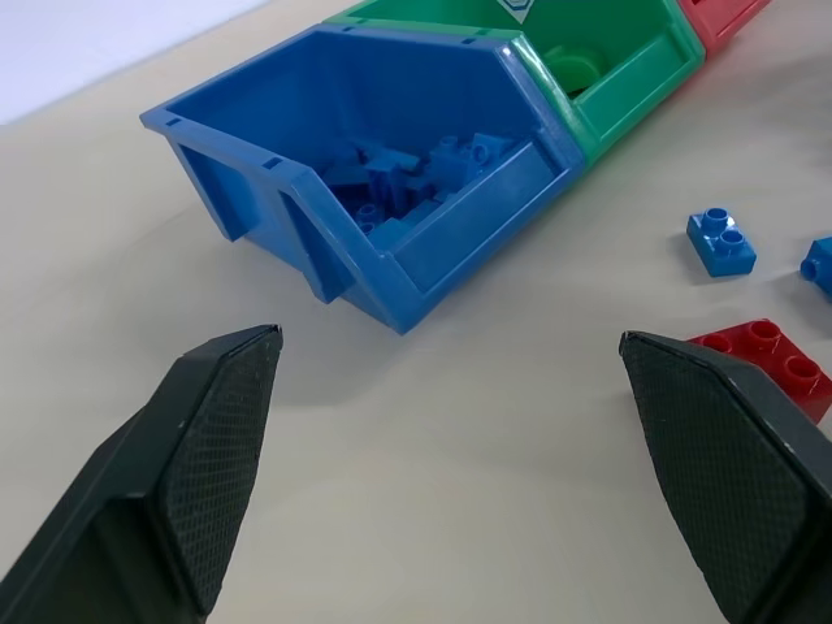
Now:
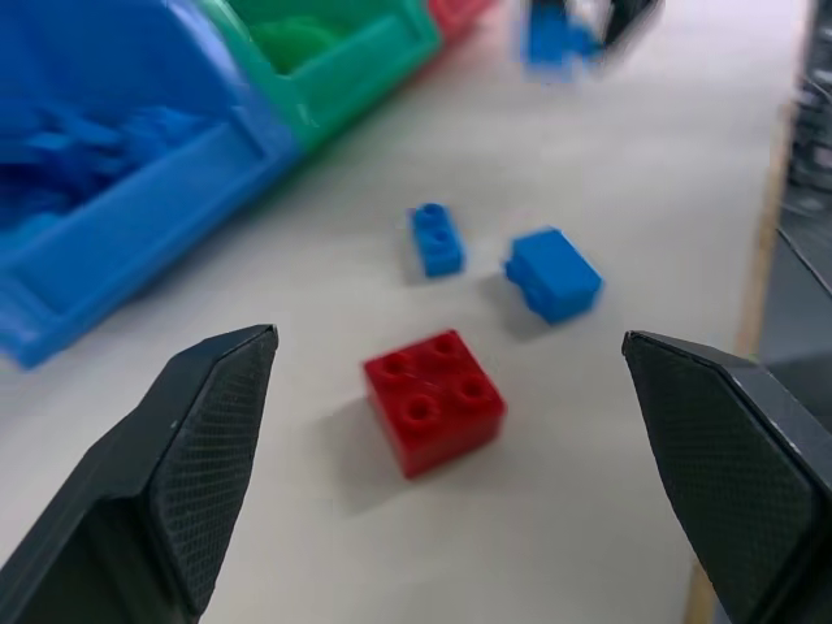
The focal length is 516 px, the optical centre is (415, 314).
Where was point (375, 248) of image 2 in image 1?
[657, 250]
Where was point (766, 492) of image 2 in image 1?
on the gripper
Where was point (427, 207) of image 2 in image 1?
[711, 211]
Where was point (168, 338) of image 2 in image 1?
[483, 320]
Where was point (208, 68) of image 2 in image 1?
[514, 98]
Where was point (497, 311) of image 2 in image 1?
[796, 308]
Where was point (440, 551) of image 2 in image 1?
hidden
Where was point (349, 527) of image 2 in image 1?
hidden
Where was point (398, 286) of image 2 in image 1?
[687, 283]
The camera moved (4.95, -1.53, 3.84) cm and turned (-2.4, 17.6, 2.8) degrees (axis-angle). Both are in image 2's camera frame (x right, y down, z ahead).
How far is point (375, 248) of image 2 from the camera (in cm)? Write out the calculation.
In image 1: (657, 250)
Lens distortion: small
With the camera's turn undone = (657, 250) rotated by (2.4, -17.6, -2.8) degrees = (481, 227)
Shift in x = 481 − 375 = 106 px
Pixels from centre = 481 − 415 = 66 px
Depth = (focal length × move right − pixels from centre × move ahead) / shift = (516 × 4.95 − 66 × 3.84) / 106 = (2554.2 − 253.44) / 106 = 2300.76 / 106 = 21.7 cm
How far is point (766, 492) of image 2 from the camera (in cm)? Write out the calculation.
In image 1: it moves with the camera, so can't triangulate
Estimated depth ≈ 6.4 cm
